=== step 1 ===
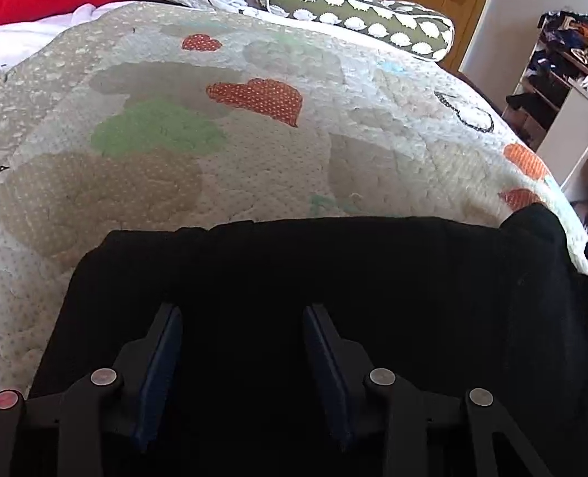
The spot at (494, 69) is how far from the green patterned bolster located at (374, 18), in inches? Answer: 104.3 inches
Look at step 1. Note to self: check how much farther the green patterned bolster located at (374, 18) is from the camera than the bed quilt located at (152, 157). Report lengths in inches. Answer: 11.8 inches
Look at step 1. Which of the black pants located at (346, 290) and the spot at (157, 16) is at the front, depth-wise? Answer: the black pants located at (346, 290)
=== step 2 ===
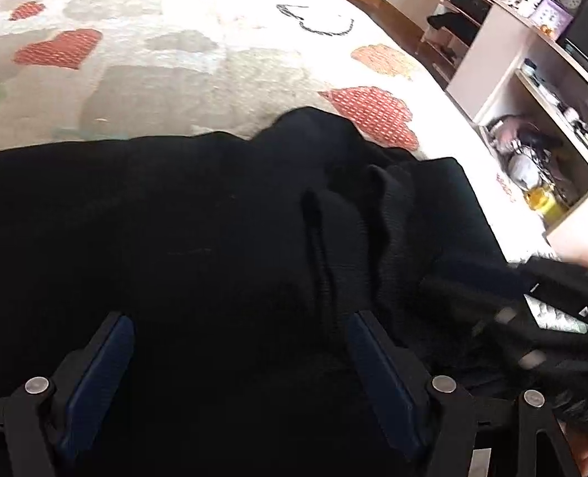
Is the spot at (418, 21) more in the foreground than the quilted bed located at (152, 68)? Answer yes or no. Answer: no
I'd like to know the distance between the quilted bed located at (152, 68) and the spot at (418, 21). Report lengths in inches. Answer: 113.3 inches
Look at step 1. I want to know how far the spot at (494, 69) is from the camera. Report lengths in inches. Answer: 92.5 inches
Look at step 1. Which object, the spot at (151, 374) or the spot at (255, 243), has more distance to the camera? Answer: the spot at (255, 243)
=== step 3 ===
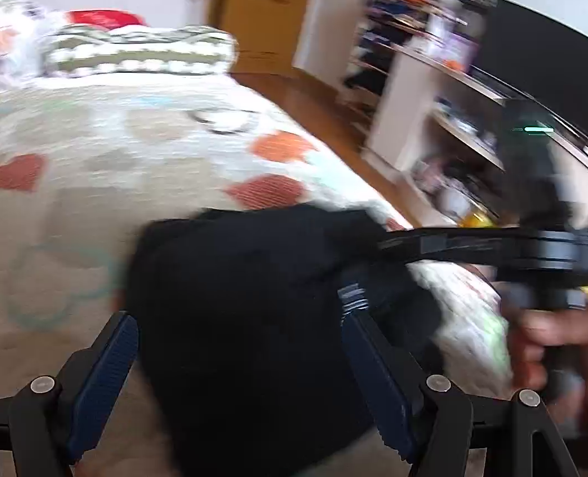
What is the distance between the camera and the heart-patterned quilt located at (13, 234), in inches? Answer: 9.5 inches
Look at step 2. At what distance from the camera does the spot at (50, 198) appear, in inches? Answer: 5.5 inches
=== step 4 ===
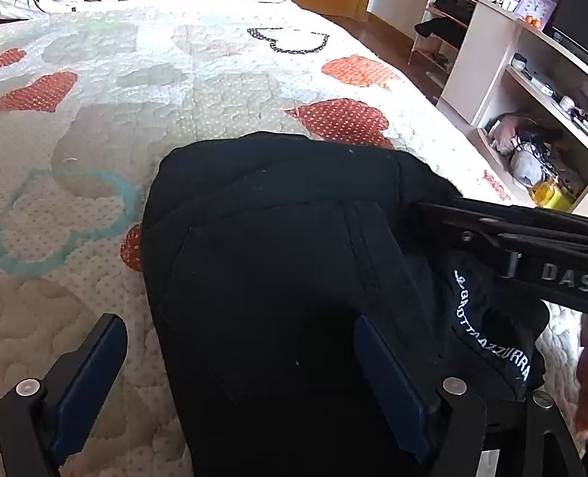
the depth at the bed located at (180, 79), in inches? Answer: 11.6 inches
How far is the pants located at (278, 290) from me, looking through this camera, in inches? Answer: 5.3 inches
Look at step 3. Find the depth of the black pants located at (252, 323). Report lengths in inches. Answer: 8.5 inches
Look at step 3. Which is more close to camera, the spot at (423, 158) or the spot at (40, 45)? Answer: the spot at (40, 45)
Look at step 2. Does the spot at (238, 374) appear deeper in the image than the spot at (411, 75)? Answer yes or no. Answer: no
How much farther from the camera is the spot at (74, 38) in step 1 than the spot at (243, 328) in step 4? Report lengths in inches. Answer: 7.2 inches
